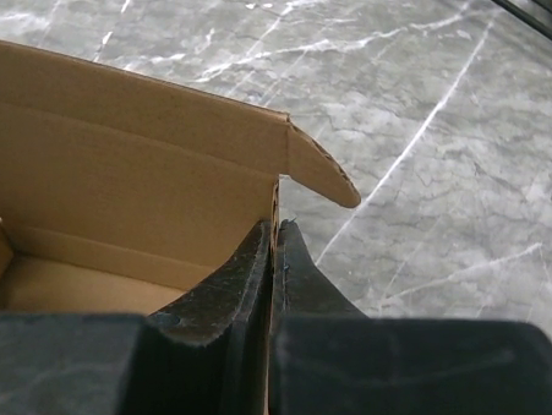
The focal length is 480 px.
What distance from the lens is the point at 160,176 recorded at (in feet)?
0.494

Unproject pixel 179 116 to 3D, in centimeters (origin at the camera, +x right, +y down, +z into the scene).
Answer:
(-2.5, -2.4, 12.6)

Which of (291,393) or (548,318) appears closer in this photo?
(291,393)

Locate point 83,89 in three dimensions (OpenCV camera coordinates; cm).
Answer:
(-5.1, -3.1, 12.6)

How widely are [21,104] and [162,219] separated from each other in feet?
0.192

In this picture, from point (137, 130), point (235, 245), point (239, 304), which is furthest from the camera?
point (235, 245)

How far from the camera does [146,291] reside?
8.70 inches

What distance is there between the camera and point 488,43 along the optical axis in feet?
0.936

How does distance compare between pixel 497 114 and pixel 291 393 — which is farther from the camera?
pixel 497 114

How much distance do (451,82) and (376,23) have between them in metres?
0.057

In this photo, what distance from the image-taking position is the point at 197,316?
0.262 feet

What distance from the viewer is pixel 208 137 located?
0.130 meters

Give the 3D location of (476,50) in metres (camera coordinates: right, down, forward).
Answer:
(0.122, -0.095, 0.282)

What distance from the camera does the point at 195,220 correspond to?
168mm

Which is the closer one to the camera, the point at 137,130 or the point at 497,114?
the point at 137,130

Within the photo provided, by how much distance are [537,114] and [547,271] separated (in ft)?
0.303

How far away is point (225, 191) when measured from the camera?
0.488 feet

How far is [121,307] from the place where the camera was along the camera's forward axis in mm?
218

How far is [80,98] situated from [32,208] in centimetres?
7.5

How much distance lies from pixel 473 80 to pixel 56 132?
0.755 feet

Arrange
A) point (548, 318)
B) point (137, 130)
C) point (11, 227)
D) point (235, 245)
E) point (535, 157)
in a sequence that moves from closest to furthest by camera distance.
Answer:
point (137, 130) → point (235, 245) → point (11, 227) → point (548, 318) → point (535, 157)

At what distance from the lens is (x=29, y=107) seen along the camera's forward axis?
136 millimetres

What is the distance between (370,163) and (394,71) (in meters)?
0.062
